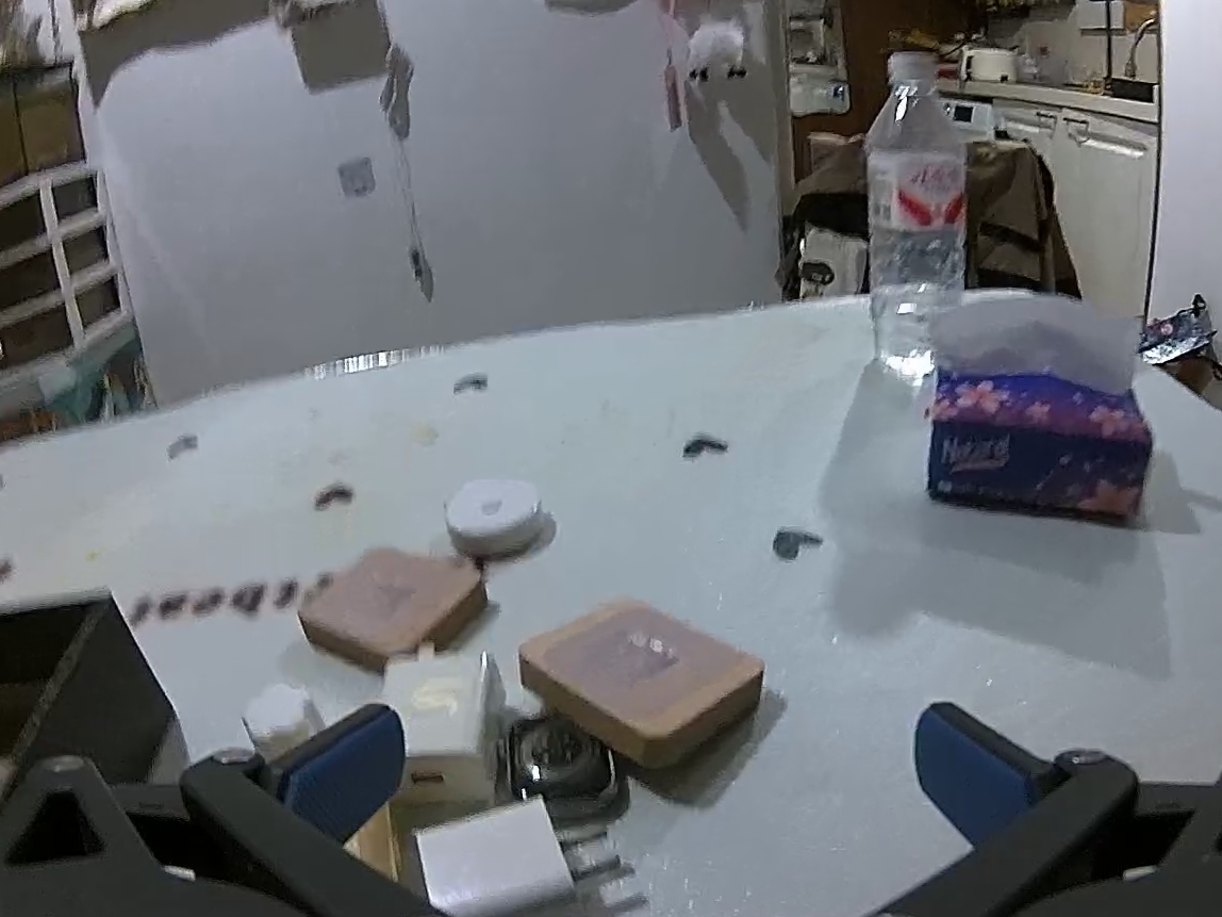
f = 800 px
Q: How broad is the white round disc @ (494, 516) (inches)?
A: 2.0 in
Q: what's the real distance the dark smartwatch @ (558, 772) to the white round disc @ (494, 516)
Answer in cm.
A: 17.0 cm
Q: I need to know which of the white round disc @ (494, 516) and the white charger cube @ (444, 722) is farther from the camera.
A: the white round disc
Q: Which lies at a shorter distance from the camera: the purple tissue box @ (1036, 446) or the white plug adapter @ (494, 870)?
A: the white plug adapter
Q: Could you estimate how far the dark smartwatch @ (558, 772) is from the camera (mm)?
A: 250 mm
